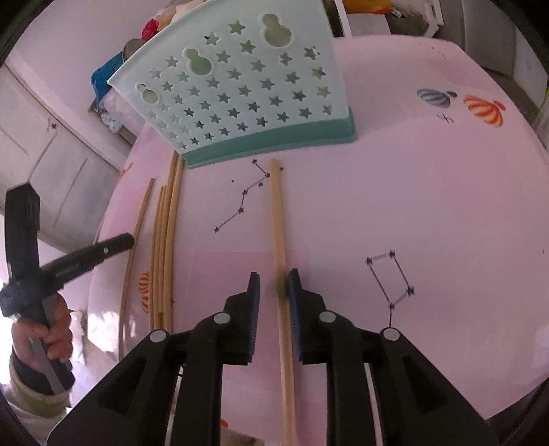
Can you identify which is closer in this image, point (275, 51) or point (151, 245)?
point (275, 51)

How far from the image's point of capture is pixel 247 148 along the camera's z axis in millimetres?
185

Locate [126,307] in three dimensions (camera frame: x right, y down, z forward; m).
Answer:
(-0.153, 0.085, 0.170)

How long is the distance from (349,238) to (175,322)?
144 mm

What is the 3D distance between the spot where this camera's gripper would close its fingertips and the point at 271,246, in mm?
27

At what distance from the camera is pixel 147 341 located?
2.42 inches

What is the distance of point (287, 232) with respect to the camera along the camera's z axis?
14.3cm

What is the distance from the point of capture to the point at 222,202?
178mm

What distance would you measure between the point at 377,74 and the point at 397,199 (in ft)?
0.616

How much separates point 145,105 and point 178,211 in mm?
110

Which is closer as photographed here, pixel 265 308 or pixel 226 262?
pixel 265 308

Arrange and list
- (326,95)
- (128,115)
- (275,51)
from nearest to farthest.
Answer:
1. (275,51)
2. (326,95)
3. (128,115)

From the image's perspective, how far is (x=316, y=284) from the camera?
121mm

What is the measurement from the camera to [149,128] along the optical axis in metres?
0.368

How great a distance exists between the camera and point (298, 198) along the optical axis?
5.96 inches

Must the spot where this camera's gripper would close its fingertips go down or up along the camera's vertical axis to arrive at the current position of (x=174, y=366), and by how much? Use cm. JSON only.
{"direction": "down", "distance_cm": 1.7}

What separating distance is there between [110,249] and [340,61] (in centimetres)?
37.6

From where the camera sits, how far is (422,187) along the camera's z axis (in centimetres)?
11.8

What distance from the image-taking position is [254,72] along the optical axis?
11.3cm

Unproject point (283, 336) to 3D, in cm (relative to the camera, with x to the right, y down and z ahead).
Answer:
(0.7, 6.5, 11.3)

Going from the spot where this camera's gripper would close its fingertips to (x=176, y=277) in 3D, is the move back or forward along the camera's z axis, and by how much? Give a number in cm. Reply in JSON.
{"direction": "forward", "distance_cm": 3.3}

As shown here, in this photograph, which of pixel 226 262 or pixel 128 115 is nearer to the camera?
pixel 226 262

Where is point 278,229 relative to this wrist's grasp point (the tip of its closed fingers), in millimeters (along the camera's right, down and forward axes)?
(3, -35, 16)

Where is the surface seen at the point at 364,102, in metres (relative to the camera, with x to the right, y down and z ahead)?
(0.094, -0.127, 0.172)

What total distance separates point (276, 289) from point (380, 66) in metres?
0.301

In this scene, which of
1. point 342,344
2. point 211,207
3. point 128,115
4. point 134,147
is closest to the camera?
point 342,344

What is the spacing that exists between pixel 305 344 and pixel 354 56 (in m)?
0.357
